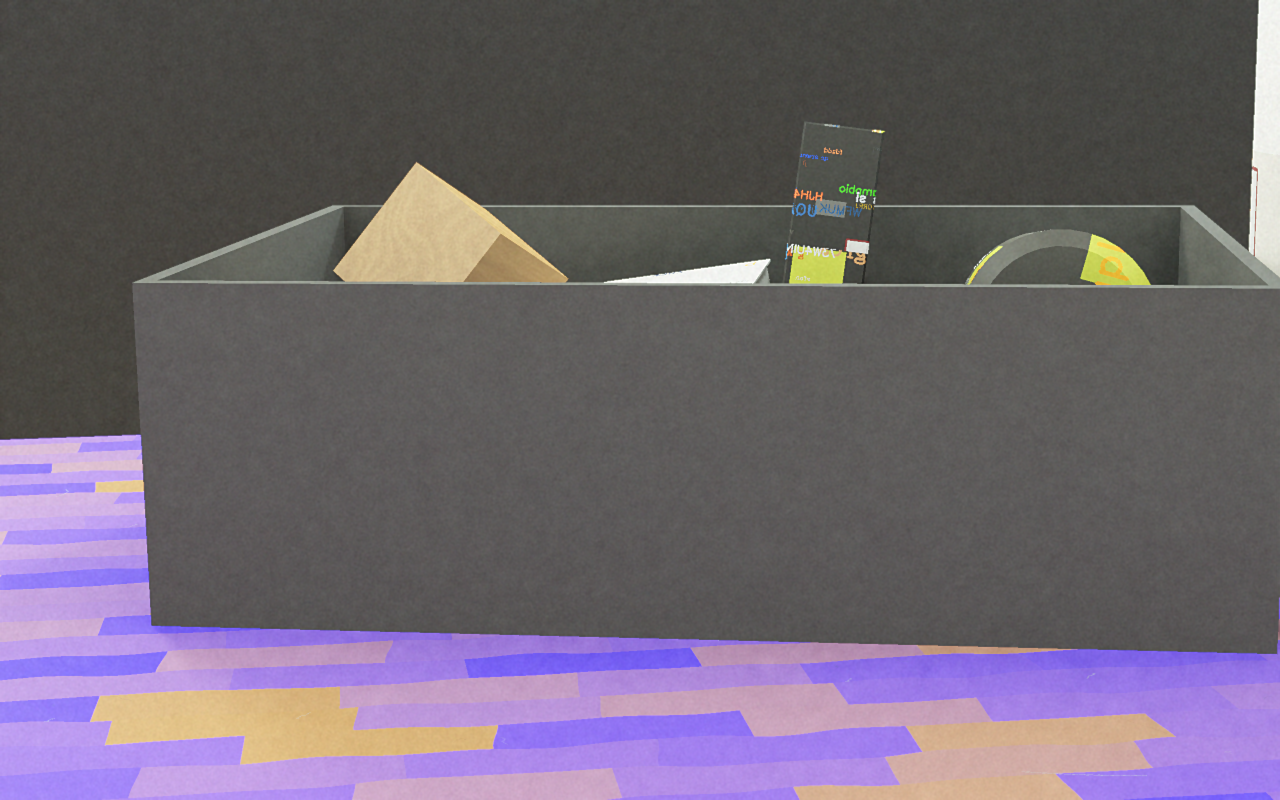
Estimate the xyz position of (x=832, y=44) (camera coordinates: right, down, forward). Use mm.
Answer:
(126, -232, 1442)

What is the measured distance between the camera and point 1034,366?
27.95 inches

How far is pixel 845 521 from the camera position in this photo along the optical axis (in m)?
0.727

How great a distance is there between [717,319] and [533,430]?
7.2 cm

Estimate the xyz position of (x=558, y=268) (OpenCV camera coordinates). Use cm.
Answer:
(-3.6, -5.9, 98.2)

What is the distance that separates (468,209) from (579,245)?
0.207m

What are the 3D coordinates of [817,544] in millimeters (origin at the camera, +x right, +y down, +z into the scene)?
(59, 48, 730)

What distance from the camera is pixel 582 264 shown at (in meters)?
0.980

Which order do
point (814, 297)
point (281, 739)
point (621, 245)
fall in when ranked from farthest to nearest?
point (621, 245) > point (814, 297) > point (281, 739)

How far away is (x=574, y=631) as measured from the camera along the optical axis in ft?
2.448

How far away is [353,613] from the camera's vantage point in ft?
2.476

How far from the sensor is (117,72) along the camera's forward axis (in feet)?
4.560

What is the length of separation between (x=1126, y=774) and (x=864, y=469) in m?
0.151

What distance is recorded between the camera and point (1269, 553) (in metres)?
0.712

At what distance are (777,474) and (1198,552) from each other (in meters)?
0.138

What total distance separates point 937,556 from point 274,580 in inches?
8.88

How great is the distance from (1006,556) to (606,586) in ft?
0.437

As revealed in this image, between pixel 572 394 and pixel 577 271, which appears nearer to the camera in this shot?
pixel 572 394

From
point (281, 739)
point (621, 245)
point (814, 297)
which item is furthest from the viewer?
point (621, 245)

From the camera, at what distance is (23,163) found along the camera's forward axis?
139.3 cm

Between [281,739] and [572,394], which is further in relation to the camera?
[572,394]

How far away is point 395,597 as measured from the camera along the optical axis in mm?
752
